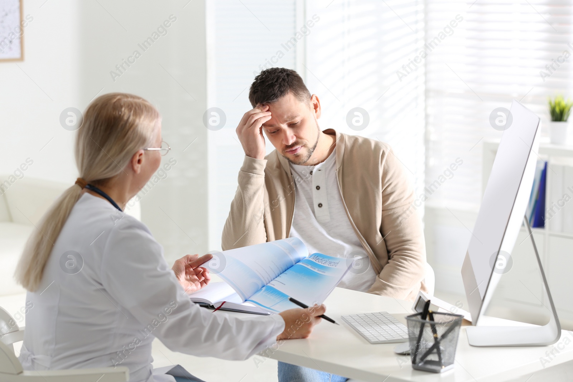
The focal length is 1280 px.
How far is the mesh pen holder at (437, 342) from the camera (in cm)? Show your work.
Edge pixels: (434, 311), (434, 372)
True size across the view ≈ 12.8 cm
Size in pixels = 372 − 311 = 61 px
Depth = focal length × true size ÷ size in pixels = 1280 × 12.8 ÷ 61 = 268.6 cm
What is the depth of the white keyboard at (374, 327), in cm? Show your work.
Edge pixels: (341, 316), (408, 338)
True size across the view ≈ 16.1 cm
Size in pixels = √((408 − 341)² + (338 − 316)²) = 71 px
Depth = focal length × true size ÷ size in pixels = 1280 × 16.1 ÷ 71 = 290.3 cm
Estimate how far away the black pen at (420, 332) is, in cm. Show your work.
Edge pixels: (428, 300), (412, 362)
True size across the view ≈ 13.6 cm
Size in pixels = √((428 − 412)² + (362 − 300)²) = 64 px
Depth = focal length × true size ÷ size in pixels = 1280 × 13.6 ÷ 64 = 272.0 cm
